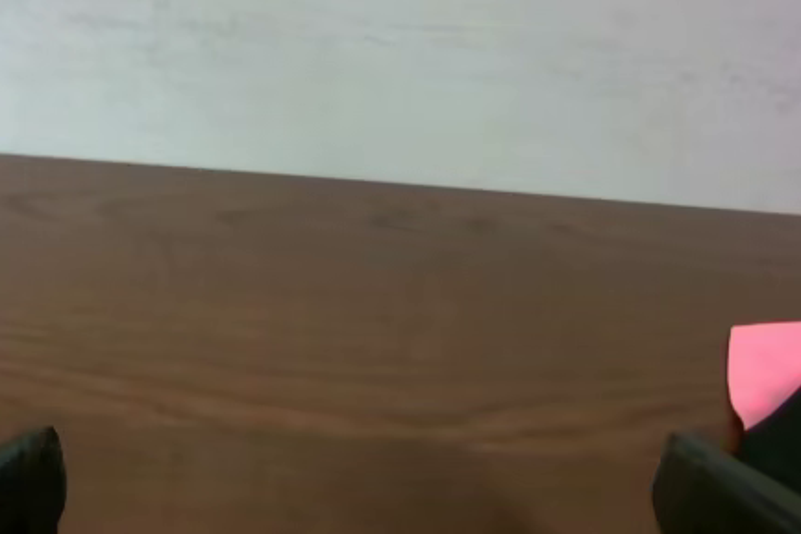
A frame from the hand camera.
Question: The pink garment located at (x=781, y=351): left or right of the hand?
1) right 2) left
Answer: 1)

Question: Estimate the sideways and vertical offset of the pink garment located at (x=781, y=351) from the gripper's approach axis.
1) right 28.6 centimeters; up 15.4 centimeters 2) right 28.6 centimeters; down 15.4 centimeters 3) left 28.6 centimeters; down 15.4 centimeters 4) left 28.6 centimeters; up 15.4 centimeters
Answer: 2)

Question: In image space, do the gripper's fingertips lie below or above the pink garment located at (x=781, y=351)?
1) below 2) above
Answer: 1)

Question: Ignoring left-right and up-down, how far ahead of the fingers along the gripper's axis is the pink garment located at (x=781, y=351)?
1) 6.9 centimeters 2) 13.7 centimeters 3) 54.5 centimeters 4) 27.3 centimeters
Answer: 4)

